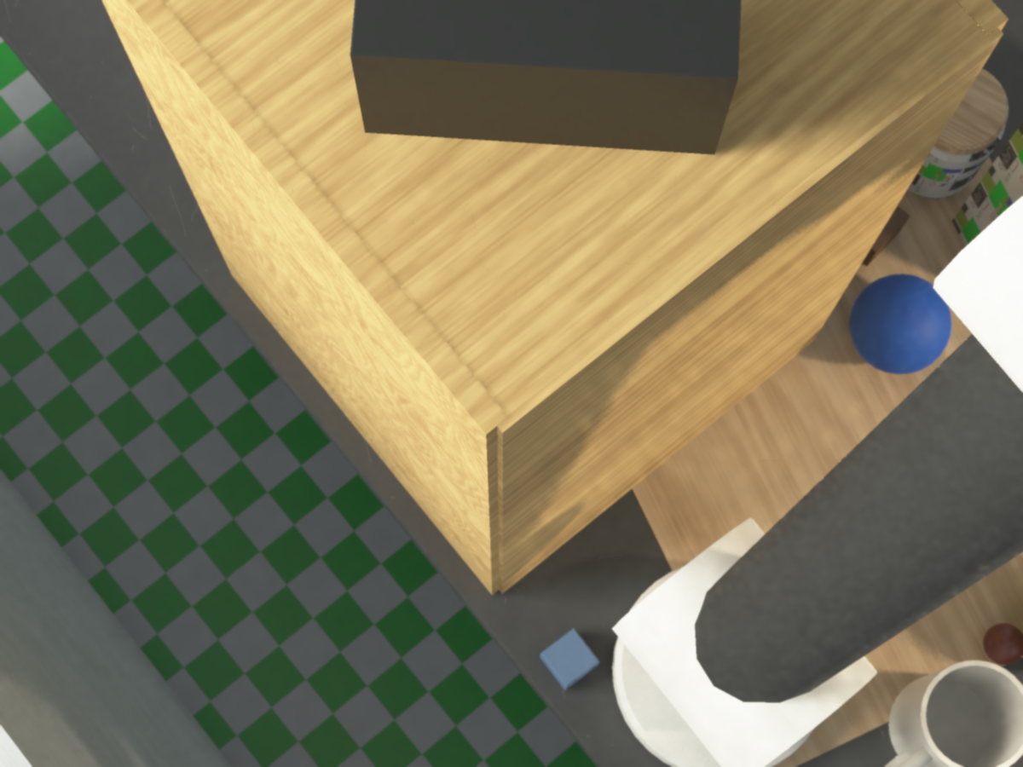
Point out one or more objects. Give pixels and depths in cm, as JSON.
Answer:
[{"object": "ball", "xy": [899, 324], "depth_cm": 132.0}]

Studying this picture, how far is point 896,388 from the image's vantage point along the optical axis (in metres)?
1.377

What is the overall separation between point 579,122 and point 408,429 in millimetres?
298

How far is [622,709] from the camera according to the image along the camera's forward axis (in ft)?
4.295

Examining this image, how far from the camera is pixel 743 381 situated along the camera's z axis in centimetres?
129.1

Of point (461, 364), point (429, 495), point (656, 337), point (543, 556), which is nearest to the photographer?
point (461, 364)

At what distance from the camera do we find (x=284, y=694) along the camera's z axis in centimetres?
207.0

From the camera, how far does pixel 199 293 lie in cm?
216.2

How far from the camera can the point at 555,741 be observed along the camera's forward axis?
206.1 cm

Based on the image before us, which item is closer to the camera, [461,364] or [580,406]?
[461,364]

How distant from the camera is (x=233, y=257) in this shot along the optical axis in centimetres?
128.6

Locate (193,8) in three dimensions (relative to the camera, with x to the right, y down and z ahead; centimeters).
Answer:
(-13.4, -15.8, 86.1)

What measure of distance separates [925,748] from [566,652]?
232mm

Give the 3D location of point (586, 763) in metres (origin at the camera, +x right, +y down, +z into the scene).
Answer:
(0.076, 0.381, 2.056)

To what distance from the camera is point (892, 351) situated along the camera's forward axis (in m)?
1.327

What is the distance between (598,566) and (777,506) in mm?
126

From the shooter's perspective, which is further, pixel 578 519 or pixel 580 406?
pixel 578 519

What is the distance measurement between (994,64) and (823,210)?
0.563m
